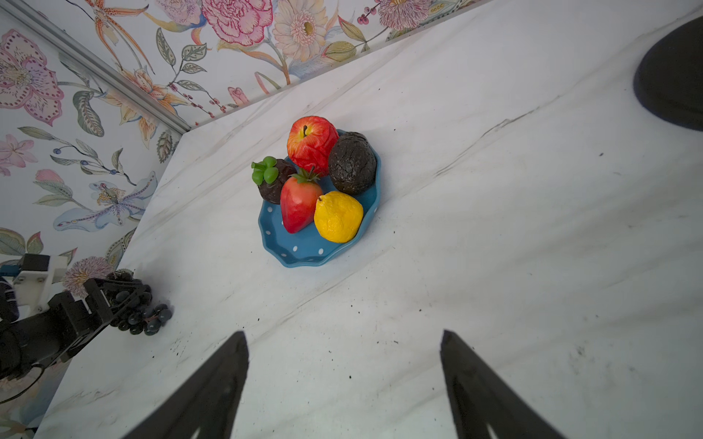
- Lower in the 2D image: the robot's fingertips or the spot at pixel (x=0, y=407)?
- The spot at pixel (x=0, y=407).
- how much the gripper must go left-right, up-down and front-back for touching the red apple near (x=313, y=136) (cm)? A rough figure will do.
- Left by 4 cm, up by 3 cm, forward by 25 cm.
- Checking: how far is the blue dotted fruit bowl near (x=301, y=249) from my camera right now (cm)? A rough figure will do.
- Around 33 cm.
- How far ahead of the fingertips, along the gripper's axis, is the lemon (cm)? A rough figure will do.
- Around 18 cm.
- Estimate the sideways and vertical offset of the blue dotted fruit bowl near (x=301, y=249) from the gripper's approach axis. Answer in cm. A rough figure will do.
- Left by 6 cm, down by 10 cm.
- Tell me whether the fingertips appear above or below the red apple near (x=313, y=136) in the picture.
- Below.
